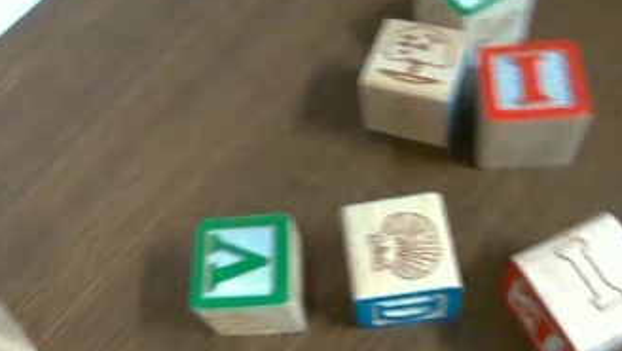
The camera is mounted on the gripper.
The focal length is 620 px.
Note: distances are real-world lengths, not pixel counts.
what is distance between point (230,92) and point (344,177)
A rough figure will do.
7cm
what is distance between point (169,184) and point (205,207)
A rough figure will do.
2cm
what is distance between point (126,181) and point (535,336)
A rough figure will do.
16cm
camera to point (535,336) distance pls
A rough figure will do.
19cm
